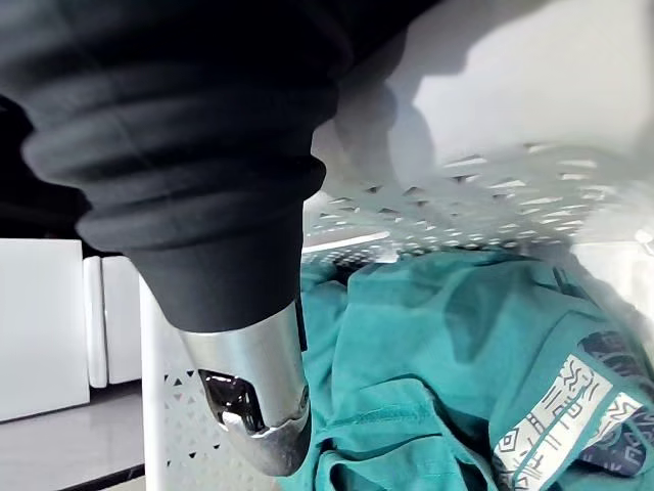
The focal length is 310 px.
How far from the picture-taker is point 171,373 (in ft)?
0.632

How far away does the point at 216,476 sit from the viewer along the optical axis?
20.1 centimetres

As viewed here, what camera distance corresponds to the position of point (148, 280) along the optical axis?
0.068 meters

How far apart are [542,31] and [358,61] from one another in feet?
0.161

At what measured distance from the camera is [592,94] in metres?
0.087

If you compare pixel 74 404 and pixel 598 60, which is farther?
pixel 74 404

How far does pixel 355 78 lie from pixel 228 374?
0.234 feet

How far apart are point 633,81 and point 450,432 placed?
0.544 feet

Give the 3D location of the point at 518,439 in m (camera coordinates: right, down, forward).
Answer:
(0.098, 0.090, 0.150)

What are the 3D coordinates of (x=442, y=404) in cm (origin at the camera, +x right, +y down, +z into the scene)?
(7.2, 8.6, 17.9)

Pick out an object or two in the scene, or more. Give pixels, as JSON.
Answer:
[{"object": "teal cloth", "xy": [440, 359]}]

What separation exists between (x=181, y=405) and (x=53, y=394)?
0.914 feet

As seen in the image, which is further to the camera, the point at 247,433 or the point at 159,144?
the point at 247,433

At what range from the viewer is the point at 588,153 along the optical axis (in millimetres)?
105

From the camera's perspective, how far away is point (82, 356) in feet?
1.221

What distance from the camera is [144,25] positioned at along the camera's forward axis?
45 mm

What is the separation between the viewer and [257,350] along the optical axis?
0.209 ft

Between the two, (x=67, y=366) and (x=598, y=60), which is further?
(x=67, y=366)
